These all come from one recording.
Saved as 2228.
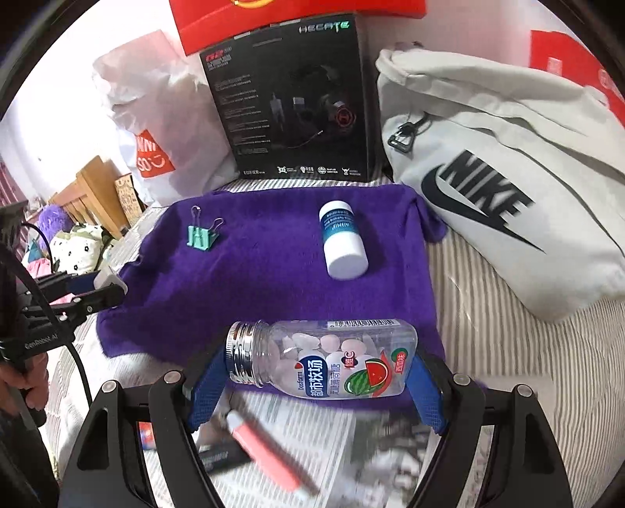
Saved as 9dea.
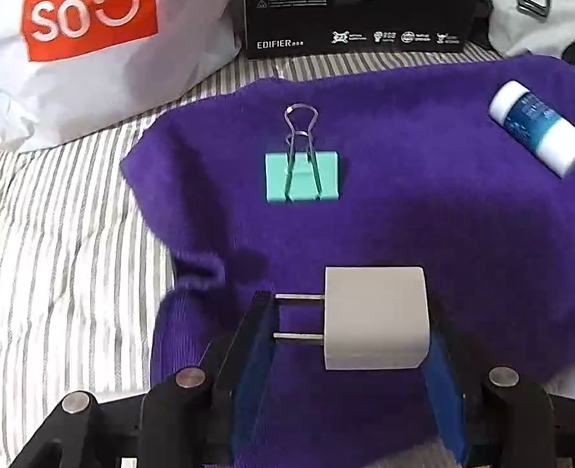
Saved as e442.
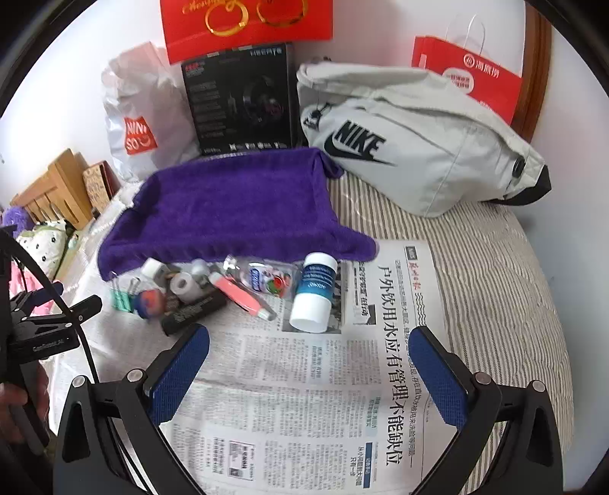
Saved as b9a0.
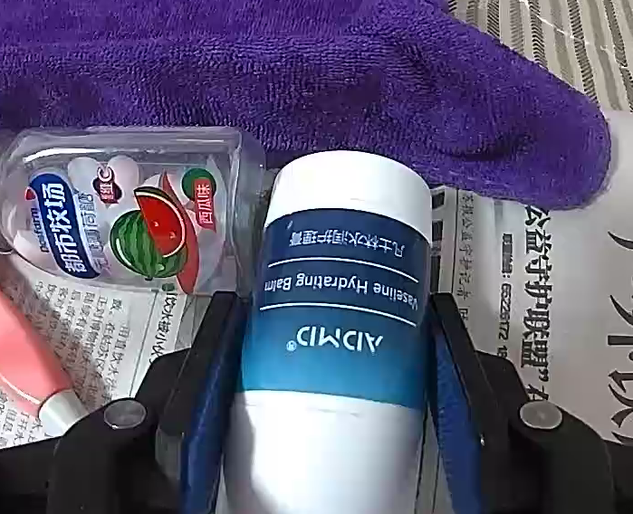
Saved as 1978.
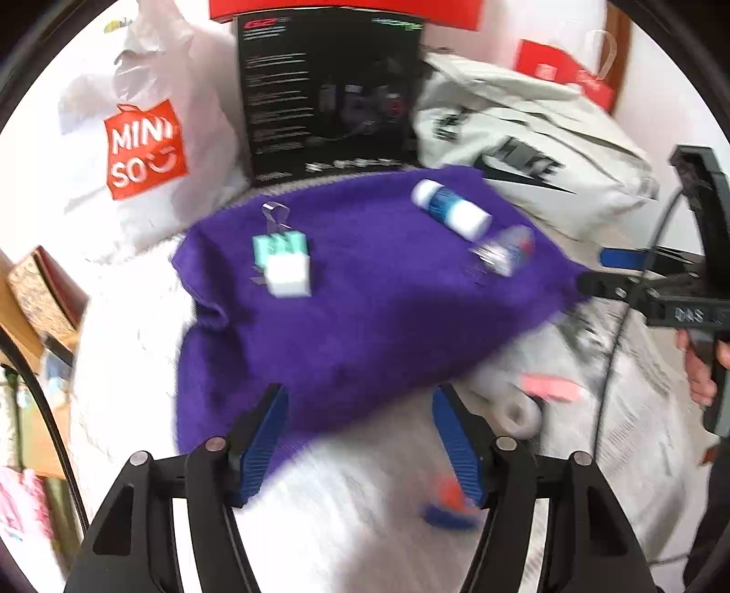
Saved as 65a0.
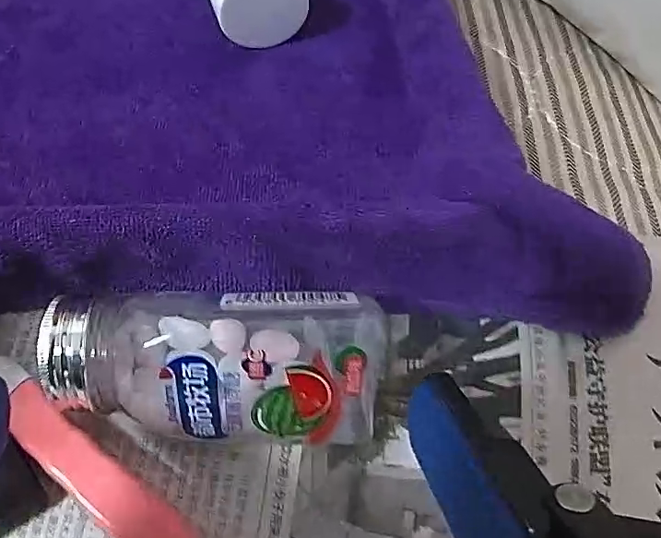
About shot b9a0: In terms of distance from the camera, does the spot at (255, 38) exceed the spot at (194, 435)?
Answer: yes
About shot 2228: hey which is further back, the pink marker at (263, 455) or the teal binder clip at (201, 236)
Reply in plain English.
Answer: Between the pink marker at (263, 455) and the teal binder clip at (201, 236), the object deeper in the scene is the teal binder clip.
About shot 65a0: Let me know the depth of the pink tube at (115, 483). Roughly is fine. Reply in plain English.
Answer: The pink tube at (115, 483) appears at a camera distance of 12 cm.
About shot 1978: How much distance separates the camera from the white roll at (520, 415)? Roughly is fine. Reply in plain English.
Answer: Measured from the camera, the white roll at (520, 415) is 15 cm away.
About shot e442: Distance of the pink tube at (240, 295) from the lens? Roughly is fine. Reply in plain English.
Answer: From where the picture was taken, the pink tube at (240, 295) is about 24 cm away.
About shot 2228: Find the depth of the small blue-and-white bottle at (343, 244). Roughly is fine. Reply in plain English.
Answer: The small blue-and-white bottle at (343, 244) has a depth from the camera of 20 cm.
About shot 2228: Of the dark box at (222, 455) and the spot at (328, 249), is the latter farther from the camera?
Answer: yes
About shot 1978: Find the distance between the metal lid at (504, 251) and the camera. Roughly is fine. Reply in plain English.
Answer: The range from the camera to the metal lid at (504, 251) is 22 cm.
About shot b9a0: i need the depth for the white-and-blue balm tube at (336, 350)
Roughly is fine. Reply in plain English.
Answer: From the lens, the white-and-blue balm tube at (336, 350) is about 9 cm away.
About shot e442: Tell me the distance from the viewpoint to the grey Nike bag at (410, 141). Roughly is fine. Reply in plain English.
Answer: The grey Nike bag at (410, 141) sits 26 cm from the camera.
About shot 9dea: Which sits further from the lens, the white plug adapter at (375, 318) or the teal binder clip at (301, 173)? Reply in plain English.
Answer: Ranking the teal binder clip at (301, 173) and the white plug adapter at (375, 318) by depth, the farther comes out as the teal binder clip.
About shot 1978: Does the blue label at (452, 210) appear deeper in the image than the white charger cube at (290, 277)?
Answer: yes
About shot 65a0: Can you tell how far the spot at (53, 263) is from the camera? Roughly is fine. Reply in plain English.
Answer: The spot at (53, 263) is at a depth of 14 cm.
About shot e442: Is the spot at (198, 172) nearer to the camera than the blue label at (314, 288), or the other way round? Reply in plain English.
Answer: Of the spot at (198, 172) and the blue label at (314, 288), the one nearer the lens is the blue label at (314, 288).
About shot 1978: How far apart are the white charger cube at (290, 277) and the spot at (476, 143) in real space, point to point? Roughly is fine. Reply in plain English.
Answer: Measured point to point, the white charger cube at (290, 277) and the spot at (476, 143) are 30 cm apart.
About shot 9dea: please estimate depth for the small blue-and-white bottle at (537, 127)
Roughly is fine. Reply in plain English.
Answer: The small blue-and-white bottle at (537, 127) appears at a camera distance of 22 cm.
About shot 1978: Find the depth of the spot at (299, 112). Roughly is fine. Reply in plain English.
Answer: In camera coordinates, the spot at (299, 112) has a depth of 25 cm.
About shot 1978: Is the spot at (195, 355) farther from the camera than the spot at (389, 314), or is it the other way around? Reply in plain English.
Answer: Between the spot at (195, 355) and the spot at (389, 314), the object deeper in the scene is the spot at (389, 314).
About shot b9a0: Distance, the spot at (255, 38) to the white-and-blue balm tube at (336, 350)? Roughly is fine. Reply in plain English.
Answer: The segment joining the spot at (255, 38) and the white-and-blue balm tube at (336, 350) has a length of 7 cm.
